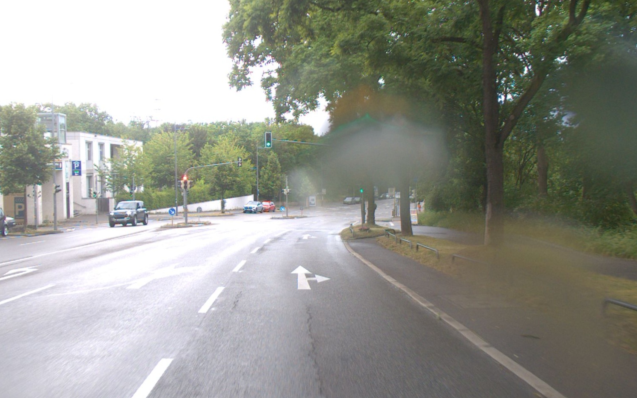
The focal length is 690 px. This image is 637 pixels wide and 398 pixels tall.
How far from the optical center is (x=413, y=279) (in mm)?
14391

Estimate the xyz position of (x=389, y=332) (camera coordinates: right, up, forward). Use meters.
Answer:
(0.88, -1.58, 8.57)

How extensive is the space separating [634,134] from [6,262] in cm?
2110

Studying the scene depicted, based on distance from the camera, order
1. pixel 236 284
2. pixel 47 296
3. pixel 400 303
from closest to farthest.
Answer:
pixel 400 303, pixel 47 296, pixel 236 284

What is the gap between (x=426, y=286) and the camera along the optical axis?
42.8 feet

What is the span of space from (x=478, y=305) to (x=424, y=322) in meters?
1.48

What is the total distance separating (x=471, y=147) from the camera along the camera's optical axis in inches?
1332

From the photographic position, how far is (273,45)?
16.2 m

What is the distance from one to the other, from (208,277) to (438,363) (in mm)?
8708

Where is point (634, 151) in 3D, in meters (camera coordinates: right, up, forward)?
(11.25, 1.60, 24.89)

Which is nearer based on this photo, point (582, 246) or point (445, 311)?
point (445, 311)

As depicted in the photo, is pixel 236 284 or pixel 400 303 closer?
pixel 400 303

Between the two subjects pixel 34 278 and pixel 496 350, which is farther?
pixel 34 278

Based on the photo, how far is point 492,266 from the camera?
514 inches

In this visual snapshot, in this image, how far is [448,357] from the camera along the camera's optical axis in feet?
23.2

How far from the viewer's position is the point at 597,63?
72.8 feet

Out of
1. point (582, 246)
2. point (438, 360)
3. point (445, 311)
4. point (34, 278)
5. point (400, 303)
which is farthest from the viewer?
point (582, 246)

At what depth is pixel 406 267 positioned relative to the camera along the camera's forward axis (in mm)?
17091

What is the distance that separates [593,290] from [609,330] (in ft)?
10.1

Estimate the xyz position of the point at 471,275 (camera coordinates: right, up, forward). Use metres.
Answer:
(3.10, -1.49, 14.06)

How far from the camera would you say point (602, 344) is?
7518mm

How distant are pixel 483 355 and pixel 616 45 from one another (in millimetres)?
18940

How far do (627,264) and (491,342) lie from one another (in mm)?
9552
